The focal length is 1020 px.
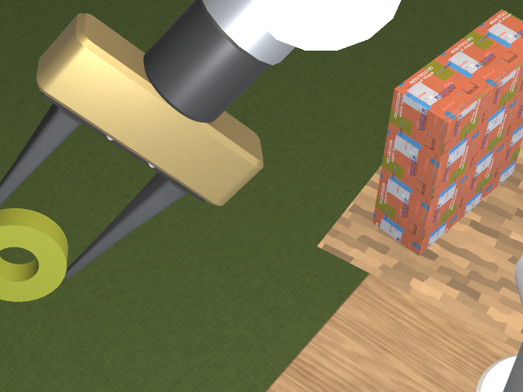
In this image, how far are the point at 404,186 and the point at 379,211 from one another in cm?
6.3

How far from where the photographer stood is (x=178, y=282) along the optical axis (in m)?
1.86

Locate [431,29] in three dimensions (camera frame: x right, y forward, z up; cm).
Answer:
(39.4, 235.5, 38.5)

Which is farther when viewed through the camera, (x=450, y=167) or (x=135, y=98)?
(x=450, y=167)

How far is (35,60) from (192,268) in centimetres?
68.0

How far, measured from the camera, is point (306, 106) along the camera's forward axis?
7.138 feet

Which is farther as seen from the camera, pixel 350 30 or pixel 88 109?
pixel 88 109

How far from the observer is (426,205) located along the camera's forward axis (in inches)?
39.87

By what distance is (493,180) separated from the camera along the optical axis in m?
1.12

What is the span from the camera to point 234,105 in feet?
7.13

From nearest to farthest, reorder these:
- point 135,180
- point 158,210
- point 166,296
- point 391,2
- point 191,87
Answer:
point 391,2 → point 191,87 → point 158,210 → point 166,296 → point 135,180

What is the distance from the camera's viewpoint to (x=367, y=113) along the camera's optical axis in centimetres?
216.5

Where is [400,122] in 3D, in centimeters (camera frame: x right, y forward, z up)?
(13.2, 97.2, 7.1)

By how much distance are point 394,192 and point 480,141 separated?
0.329 ft

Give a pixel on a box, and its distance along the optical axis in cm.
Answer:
(453, 134), 94.7 cm

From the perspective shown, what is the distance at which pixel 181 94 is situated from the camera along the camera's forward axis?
2.025 ft

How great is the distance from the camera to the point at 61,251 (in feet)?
2.32

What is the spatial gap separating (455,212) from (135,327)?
0.86m
